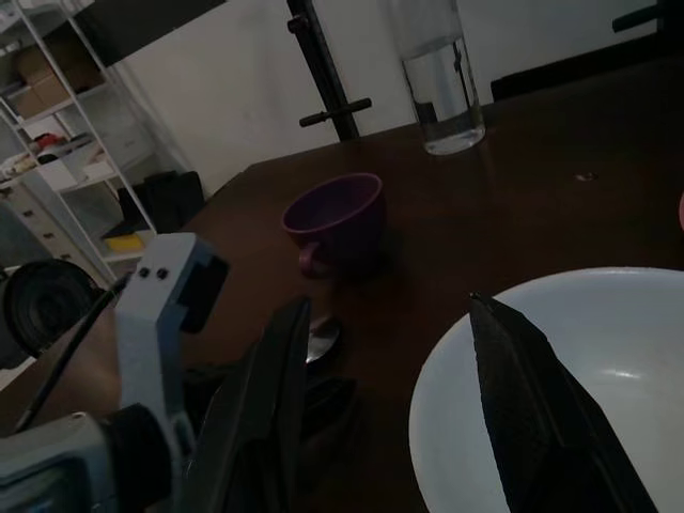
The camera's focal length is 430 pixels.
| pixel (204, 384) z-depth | 0.201 m |
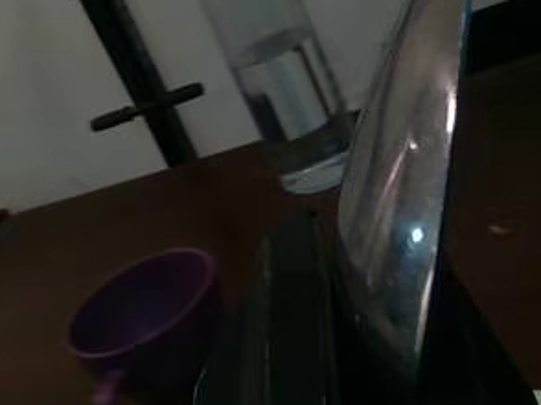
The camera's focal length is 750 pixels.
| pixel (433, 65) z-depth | 0.075 m |
